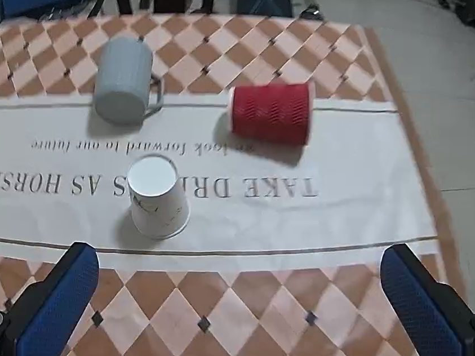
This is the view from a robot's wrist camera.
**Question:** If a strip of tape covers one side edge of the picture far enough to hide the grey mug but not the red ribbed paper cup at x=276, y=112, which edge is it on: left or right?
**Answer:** left

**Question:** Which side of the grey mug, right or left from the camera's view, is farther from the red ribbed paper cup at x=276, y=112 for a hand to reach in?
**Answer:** left

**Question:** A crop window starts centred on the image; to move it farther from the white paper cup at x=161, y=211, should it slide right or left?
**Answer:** right

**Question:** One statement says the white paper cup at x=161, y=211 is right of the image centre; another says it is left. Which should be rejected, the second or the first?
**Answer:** the first

